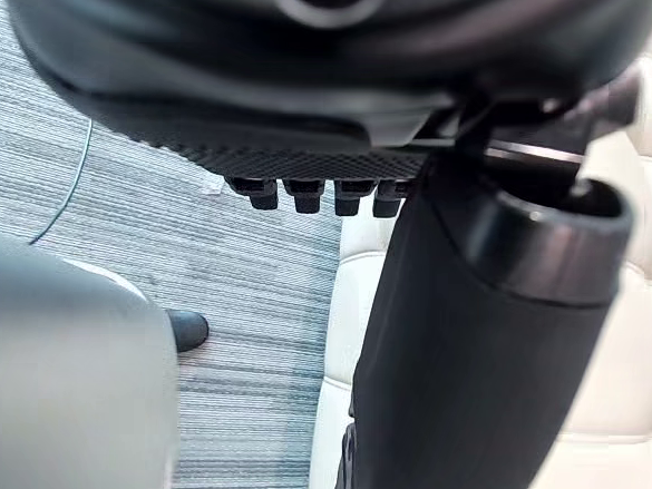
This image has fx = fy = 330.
Find the distance between the surface at (x=222, y=198) and the camera. 0.613 metres
What's the spatial distance between the surface at (x=17, y=111) and the surface at (x=222, y=198)? 0.322 metres
In this picture, how far from the camera is the surface at (x=234, y=251)? 0.606 metres
The surface at (x=17, y=111) — depth? 0.522 metres
Along the viewing direction, how far away is the surface at (x=212, y=221)? 0.601 metres
